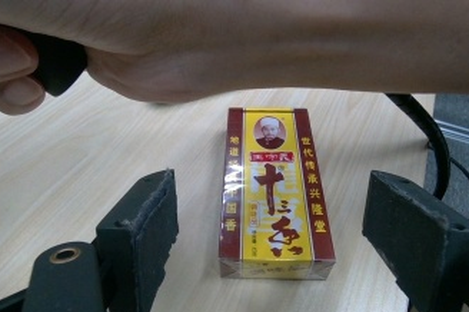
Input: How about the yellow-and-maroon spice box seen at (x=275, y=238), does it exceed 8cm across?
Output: no
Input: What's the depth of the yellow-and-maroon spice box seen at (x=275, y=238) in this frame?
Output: about 160mm
